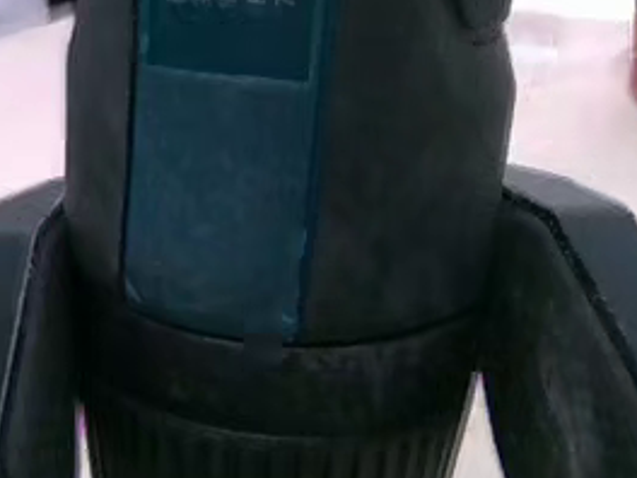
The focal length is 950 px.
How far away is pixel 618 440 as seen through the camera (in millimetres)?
67

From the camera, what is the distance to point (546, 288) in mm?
76

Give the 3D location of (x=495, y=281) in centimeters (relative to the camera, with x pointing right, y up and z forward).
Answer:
(1.5, -0.3, 8.4)

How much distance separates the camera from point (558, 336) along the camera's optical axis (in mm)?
74

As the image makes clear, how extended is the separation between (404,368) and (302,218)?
0.052 ft

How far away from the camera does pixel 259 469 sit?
0.262 ft

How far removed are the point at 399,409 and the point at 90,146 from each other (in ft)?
0.107

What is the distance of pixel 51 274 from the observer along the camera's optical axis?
76mm

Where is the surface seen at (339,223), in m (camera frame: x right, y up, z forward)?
(0.001, 0.001, 0.071)

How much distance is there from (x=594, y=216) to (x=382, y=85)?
22 millimetres

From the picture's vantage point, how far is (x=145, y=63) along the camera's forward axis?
69mm

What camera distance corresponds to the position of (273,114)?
6.8cm

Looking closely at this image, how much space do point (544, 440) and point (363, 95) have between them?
0.030 m

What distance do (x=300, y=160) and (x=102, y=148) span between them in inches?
0.63

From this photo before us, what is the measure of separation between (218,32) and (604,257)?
3.3cm

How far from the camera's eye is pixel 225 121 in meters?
0.069

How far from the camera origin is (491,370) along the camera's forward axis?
0.087m

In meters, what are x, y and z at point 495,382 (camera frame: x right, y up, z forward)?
(0.015, -0.012, 0.086)
